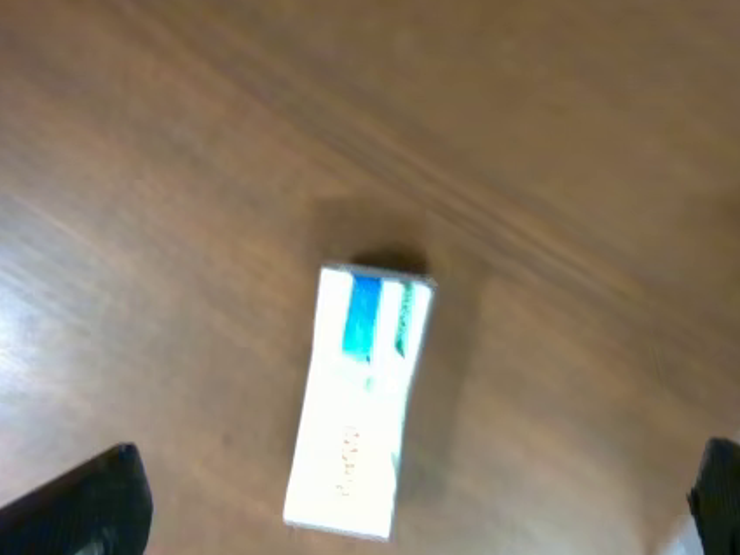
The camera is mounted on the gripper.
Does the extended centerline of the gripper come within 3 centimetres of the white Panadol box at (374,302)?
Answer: Nope
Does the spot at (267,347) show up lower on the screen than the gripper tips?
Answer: Nope
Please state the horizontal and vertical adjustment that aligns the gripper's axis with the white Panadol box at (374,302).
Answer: 2 centimetres left / 5 centimetres down
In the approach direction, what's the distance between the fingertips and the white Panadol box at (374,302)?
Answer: 14 centimetres
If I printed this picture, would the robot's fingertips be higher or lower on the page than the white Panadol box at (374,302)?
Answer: Lower
